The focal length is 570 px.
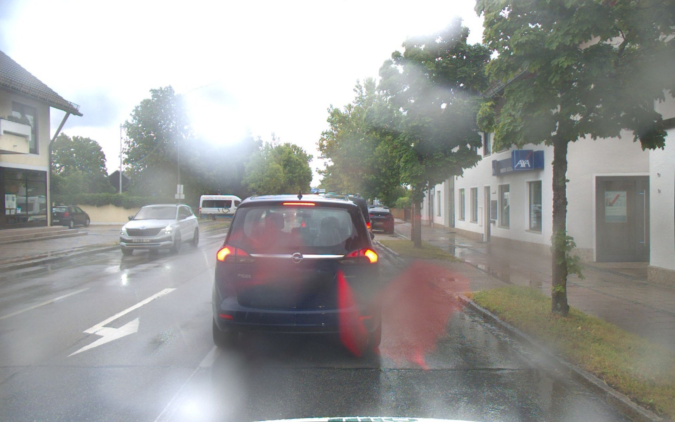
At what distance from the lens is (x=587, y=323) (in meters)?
7.03

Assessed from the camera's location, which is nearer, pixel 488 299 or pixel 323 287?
pixel 323 287

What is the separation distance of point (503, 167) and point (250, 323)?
18410mm

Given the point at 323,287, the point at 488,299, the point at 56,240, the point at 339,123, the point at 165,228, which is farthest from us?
the point at 339,123

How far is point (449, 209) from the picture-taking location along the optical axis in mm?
36031

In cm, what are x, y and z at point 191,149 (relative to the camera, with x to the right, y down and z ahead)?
(-1318, -481, 4929)

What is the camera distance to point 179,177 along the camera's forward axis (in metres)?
49.8

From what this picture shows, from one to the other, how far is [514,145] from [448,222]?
92.8ft

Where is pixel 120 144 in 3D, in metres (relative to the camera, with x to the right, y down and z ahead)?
(-16.50, -4.44, 42.12)

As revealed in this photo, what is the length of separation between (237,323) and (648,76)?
530 cm

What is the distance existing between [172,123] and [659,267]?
139ft

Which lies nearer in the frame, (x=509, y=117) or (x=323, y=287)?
(x=323, y=287)

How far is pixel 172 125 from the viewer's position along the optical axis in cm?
4765

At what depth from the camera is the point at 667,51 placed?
7.66 meters

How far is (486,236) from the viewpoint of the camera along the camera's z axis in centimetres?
2551

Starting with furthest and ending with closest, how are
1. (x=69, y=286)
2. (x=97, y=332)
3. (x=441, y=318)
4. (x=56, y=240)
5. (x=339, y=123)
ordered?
1. (x=339, y=123)
2. (x=56, y=240)
3. (x=69, y=286)
4. (x=441, y=318)
5. (x=97, y=332)

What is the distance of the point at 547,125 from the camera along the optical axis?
23.6ft

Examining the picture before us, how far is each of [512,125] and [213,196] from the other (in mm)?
53703

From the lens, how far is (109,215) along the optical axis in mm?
40959

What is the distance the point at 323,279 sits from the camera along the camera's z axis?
216 inches

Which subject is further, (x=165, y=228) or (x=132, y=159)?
(x=132, y=159)

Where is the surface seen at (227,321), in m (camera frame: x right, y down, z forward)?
(-1.09, 1.03, 5.39)

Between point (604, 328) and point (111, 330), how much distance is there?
5969 mm
